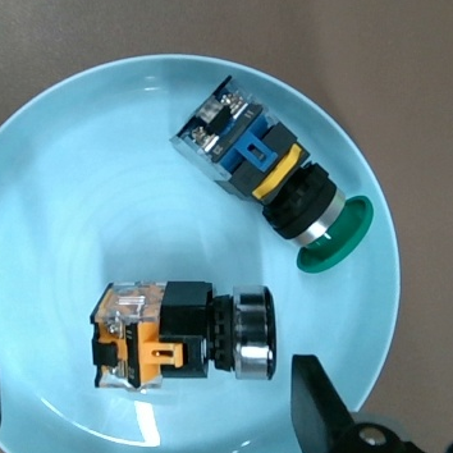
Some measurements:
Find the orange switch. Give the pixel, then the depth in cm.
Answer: (151, 335), 18 cm
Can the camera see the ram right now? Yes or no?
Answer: No
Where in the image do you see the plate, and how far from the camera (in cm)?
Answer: (22, 228), 21 cm
